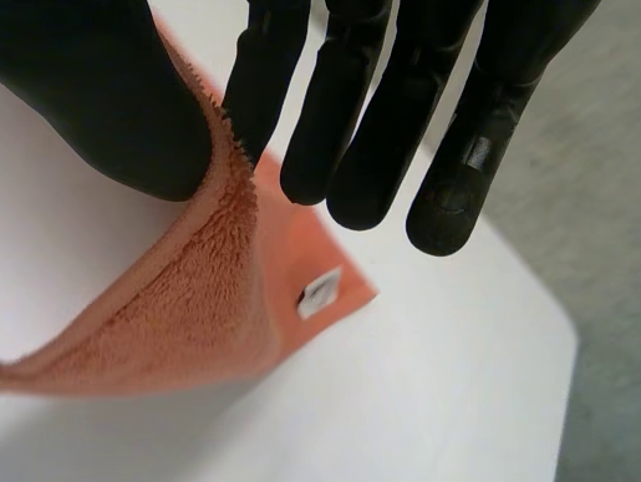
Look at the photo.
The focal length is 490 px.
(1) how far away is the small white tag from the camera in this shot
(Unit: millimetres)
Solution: 448 mm
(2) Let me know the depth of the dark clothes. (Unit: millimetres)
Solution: can't see any dark clothes
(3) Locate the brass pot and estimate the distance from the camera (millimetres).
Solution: no brass pot in view
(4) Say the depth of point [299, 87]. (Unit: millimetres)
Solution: 636 mm
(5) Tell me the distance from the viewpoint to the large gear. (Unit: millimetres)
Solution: not in frame
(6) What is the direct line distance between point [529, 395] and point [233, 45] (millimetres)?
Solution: 539 mm
